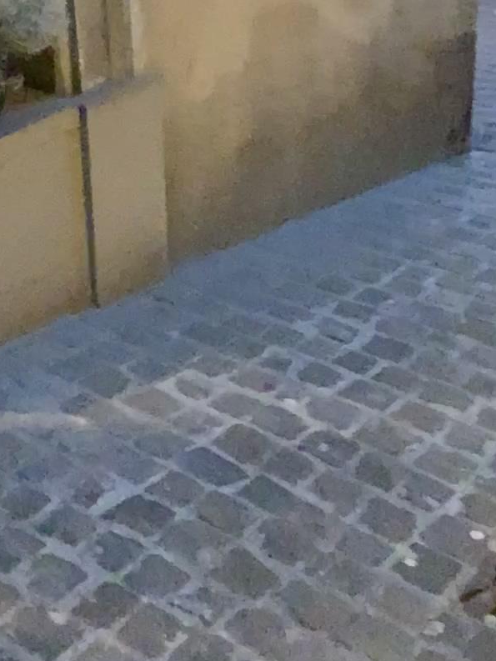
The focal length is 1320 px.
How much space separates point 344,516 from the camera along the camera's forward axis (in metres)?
2.44

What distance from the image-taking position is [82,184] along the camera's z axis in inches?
114

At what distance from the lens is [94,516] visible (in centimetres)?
235

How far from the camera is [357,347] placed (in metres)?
3.01

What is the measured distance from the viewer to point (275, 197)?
354 centimetres

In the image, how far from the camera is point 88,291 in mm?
3027

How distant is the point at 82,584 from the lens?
2.19 meters
